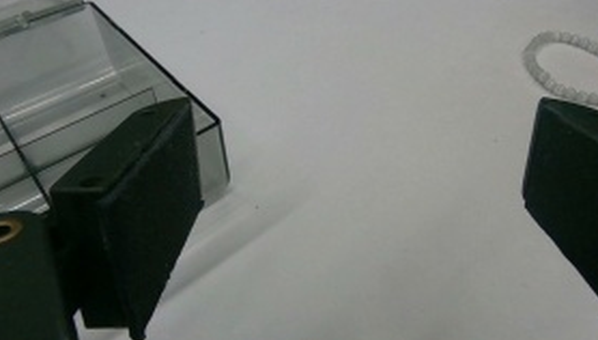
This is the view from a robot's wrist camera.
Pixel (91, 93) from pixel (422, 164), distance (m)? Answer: ~0.178 meters
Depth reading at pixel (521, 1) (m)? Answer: ~0.315 meters
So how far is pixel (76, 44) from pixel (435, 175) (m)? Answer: ~0.193 meters
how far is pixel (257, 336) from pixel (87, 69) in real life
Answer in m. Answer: ~0.175 meters
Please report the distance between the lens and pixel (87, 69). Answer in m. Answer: ~0.256 meters
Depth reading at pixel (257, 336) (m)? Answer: ~0.165 meters
